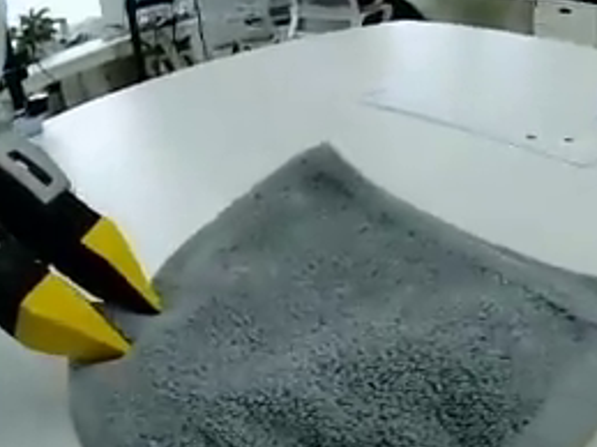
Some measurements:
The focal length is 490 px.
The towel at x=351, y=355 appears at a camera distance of 15.1 cm.
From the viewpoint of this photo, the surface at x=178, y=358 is 16.8 cm away.
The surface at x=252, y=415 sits 14.0 cm from the camera.
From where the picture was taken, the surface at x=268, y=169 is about 36.8 cm away.
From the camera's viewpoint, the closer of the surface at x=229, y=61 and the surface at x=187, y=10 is the surface at x=229, y=61.
